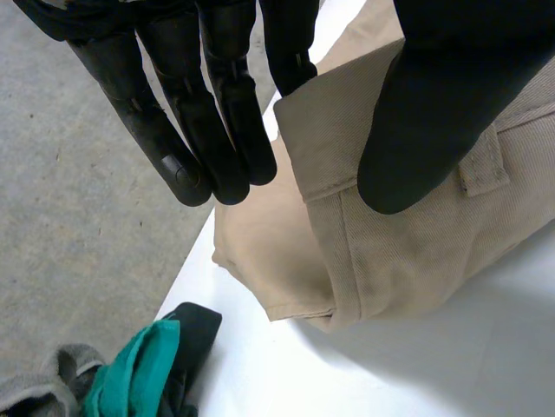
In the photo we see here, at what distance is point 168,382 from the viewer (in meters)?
0.314

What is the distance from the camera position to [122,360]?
292 mm

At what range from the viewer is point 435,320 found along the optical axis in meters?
0.183

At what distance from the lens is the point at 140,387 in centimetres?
28.0
